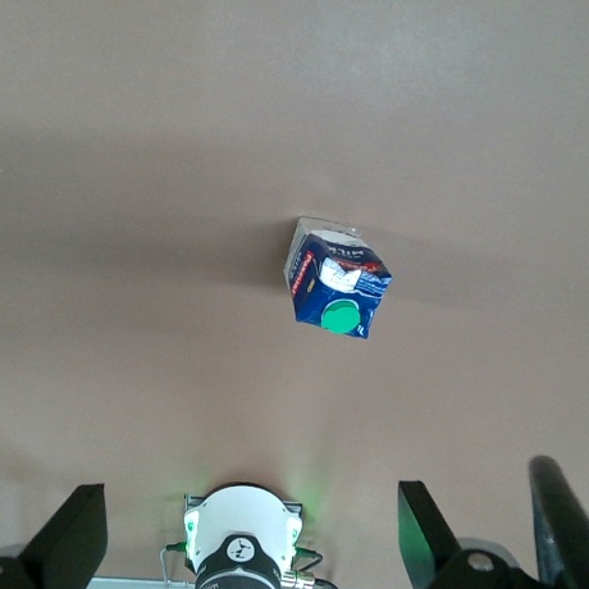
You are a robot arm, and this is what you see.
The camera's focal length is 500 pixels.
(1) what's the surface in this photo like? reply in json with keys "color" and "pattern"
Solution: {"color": "beige-grey", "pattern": "plain"}
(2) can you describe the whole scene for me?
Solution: a blue carton with a green round cap is on a plain, beige-grey surface with soft shadows to either side of it. at the bottom there's a white and black rounded device with green lights and some cables, and dark gripper parts poke in at the lower left and right corners.
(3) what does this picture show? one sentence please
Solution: a small blue and white carton with a green cap sits on a plain beige-grey surface, with robot parts along the bottom edge of the view.
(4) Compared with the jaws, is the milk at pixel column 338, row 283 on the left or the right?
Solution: right
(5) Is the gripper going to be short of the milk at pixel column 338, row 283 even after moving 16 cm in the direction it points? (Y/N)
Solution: Y
